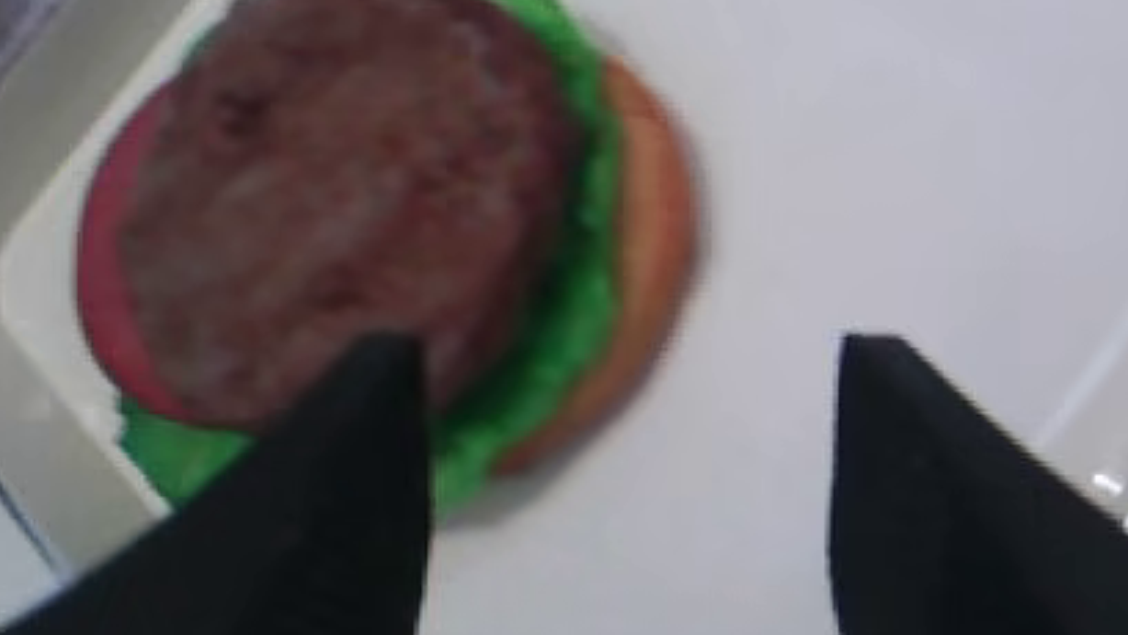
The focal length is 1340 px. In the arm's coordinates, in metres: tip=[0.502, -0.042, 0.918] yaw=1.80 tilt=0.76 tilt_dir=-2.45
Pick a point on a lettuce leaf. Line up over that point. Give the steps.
Lettuce leaf: at (572, 318)
Going straight down, the gripper lands at: (911, 484)
Error right in the picture ≈ -0.056 m
Error up in the picture ≈ 0.028 m
Picture right, in the arm's axes = (cos(yaw), sin(yaw)) = (cos(1.80), sin(1.80)) = (-0.227, 0.974)
Picture up, in the arm's axes = (-sin(yaw), cos(yaw)) = (-0.974, -0.227)
Move = error right × picture right + error up × picture up = -0.056 × (-0.227, 0.974) + 0.028 × (-0.974, -0.227) = (-0.015, -0.061) m
New position = tip + move = (0.502, -0.042) + (-0.015, -0.061) = (0.487, -0.103) m
Distance to move = √((-0.015)² + (-0.061)²) = 0.063 m
Lined up to begin with (within 0.02 m)? 0.063 ≥ 0.02, so no
